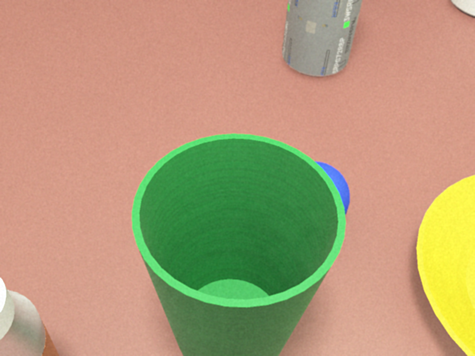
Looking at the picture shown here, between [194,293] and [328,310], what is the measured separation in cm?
13.6

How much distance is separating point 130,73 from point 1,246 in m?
0.17

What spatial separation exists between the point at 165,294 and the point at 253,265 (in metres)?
0.10

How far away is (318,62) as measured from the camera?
0.43 meters

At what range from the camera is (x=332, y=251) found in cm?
21.9

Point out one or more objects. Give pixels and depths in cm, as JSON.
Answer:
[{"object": "cup", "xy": [237, 241], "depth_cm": 30.3}]

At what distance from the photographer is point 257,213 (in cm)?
28.6

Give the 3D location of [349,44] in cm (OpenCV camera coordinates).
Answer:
(8.4, -10.0, 43.3)

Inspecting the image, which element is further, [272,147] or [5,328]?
[272,147]

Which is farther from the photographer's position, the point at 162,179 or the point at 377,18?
the point at 377,18

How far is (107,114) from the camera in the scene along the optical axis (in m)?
0.41

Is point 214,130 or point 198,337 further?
point 214,130

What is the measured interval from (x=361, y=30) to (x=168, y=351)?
31.9cm

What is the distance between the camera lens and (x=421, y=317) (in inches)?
12.57

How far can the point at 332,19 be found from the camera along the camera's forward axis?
402mm

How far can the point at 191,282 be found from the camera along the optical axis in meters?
0.31

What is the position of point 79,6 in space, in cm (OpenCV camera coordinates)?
(-13.5, -14.7, 49.4)

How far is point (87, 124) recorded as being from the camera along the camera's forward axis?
15.91 inches
